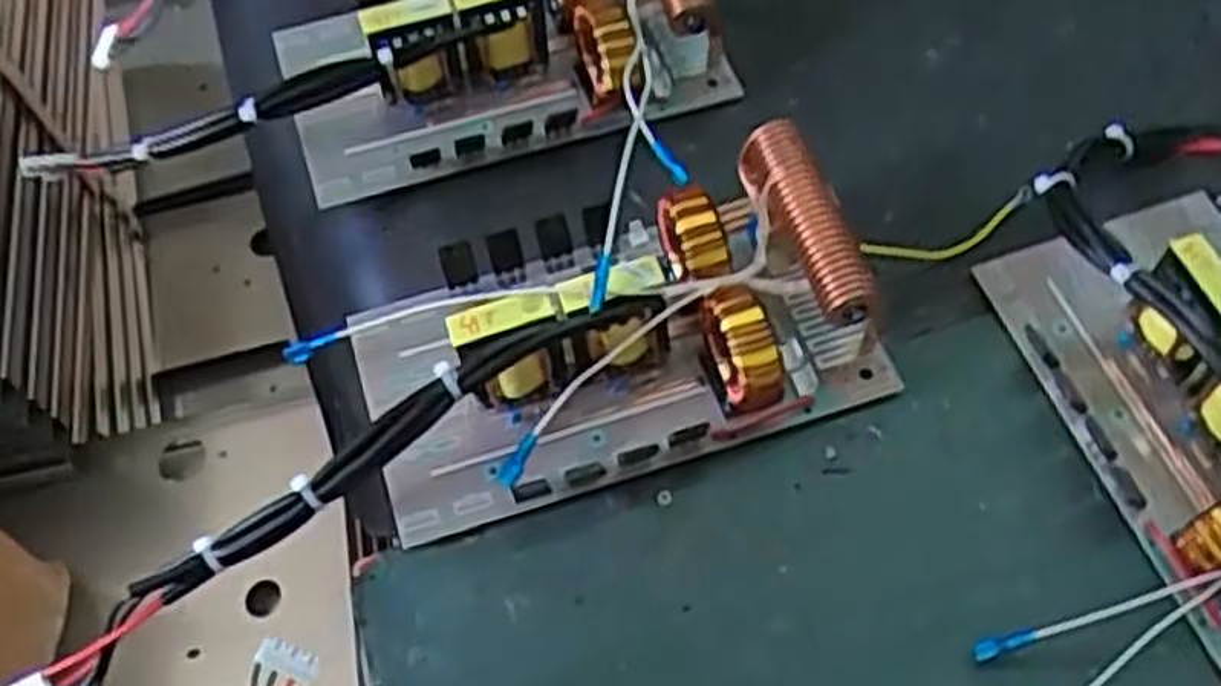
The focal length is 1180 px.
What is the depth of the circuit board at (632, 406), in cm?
51.4
